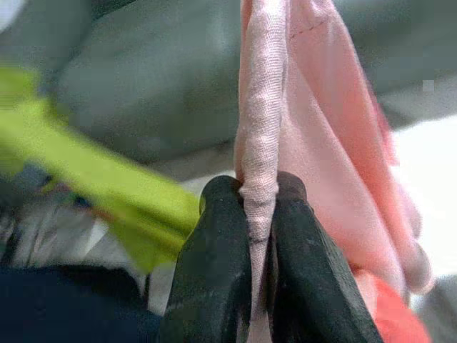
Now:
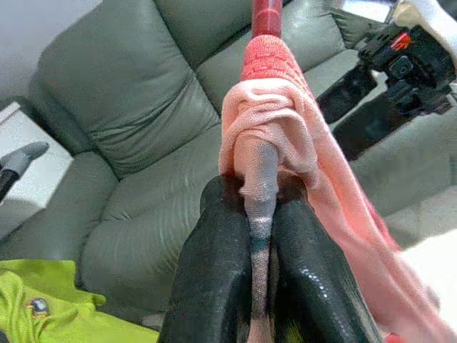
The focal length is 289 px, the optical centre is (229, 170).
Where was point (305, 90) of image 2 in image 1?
moved
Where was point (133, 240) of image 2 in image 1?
[115, 70]
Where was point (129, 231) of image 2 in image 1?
[111, 61]
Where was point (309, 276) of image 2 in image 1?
on the gripper
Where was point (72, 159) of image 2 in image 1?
out of view
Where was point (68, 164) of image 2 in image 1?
out of view
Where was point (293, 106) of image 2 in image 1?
moved
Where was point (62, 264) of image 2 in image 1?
[24, 66]
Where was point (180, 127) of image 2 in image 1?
out of view
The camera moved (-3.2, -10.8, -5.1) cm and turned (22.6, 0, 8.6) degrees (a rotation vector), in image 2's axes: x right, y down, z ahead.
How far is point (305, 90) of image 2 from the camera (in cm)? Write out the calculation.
Match in image 1: it moved, so can't triangulate
Estimated depth ≈ 8.3 cm
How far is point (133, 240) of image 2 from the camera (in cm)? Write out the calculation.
Match in image 1: (115, 70)
Lens distortion: small
Without the rotation = (115, 70) rotated by (-22.6, 0, -8.6) degrees = (115, 204)
Parallax in y = 204 - 240 = -36 px
Pixels from centre = 204 - 170 = 34 px
Depth = (focal length × move down - pixels from centre × move ahead) / parallax = (289 × (-10.8) - 34 × (-5.1)) / (-36) = (-3121.2 - (-173.4)) / (-36) = -2947.8 / (-36) = 81.9 cm
